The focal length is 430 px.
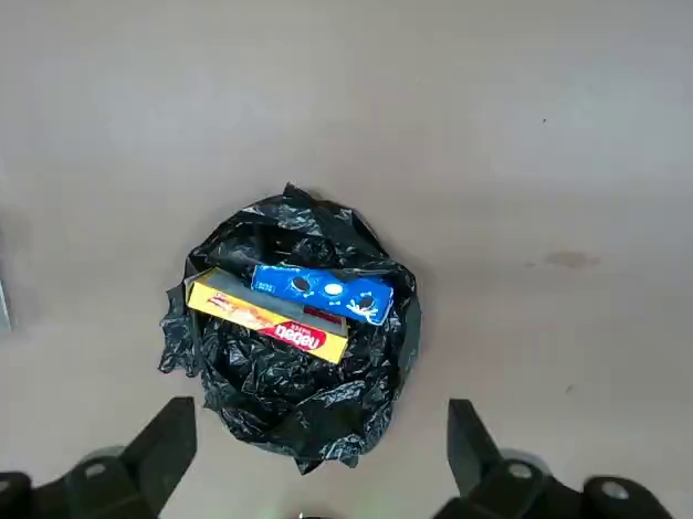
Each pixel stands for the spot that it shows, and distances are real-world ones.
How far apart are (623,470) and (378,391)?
0.44 m

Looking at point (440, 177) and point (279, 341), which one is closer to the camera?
point (440, 177)

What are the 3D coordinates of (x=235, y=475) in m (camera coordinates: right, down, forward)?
(-0.178, 0.349, 0.682)

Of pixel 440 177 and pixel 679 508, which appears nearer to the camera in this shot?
pixel 440 177

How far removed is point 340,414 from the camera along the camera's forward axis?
0.61 m

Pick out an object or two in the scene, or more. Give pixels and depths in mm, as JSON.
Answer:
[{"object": "bag", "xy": [290, 403], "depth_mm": 637}]

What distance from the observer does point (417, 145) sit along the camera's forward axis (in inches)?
22.03

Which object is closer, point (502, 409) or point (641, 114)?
point (641, 114)

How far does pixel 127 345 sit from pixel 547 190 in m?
0.63

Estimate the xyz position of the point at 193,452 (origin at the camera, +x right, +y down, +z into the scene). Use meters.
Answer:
(-0.052, 0.065, 0.143)

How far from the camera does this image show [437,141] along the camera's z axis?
55.9 cm

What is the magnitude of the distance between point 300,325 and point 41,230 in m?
0.39

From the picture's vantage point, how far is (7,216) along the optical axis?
580 mm

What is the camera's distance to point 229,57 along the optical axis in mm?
534

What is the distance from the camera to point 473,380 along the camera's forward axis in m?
0.64

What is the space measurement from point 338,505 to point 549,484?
700 mm

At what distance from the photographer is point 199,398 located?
25.54 inches

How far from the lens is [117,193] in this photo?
1.883 feet
